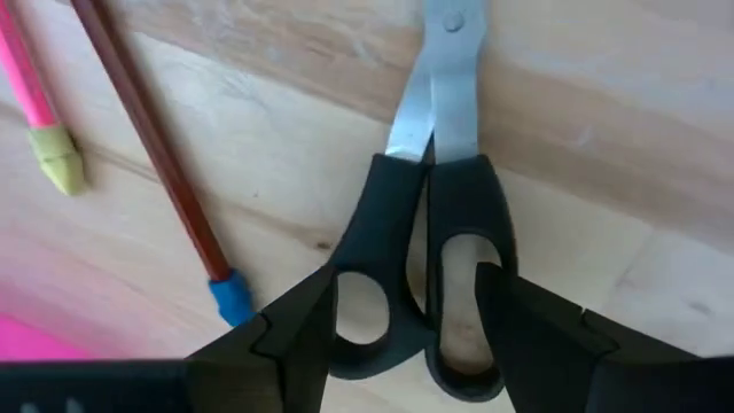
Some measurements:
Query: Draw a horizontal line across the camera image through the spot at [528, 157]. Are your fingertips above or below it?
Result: below
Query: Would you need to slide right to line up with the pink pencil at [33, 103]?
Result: nope
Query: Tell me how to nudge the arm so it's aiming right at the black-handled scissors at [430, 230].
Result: 0.7 cm to the right and 1.4 cm up
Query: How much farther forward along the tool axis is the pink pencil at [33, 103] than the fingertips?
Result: 3.6 cm
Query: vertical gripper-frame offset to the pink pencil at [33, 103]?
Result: 4.7 cm up
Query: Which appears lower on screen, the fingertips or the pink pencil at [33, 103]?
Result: the fingertips
